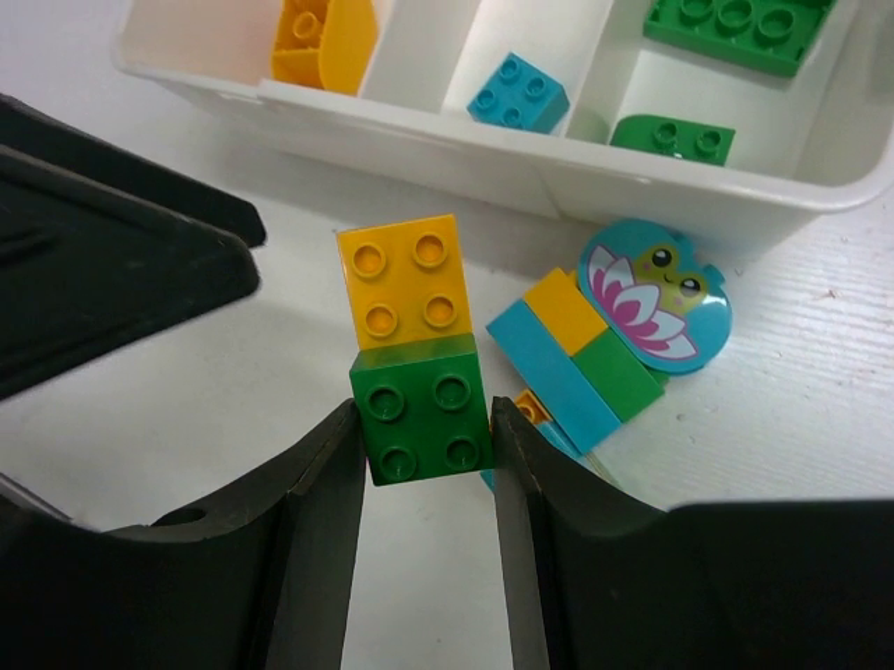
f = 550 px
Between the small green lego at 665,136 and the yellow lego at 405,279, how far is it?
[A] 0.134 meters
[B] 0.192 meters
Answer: A
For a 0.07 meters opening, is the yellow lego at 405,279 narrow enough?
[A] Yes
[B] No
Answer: A
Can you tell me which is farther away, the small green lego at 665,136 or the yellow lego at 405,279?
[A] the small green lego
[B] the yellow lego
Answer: A
